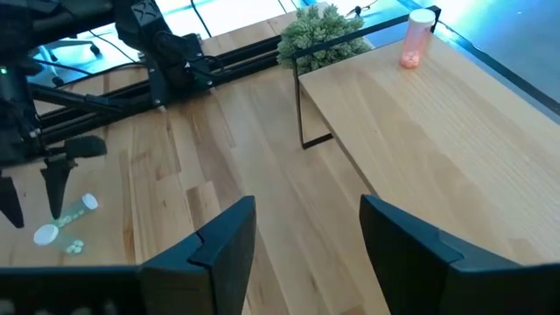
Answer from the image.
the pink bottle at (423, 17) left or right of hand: right
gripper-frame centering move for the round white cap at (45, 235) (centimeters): left: 32.0 and down: 16.5
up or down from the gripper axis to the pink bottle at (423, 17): up
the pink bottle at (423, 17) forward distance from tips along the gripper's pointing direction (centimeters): 23.9
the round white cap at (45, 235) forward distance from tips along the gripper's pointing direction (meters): 0.206
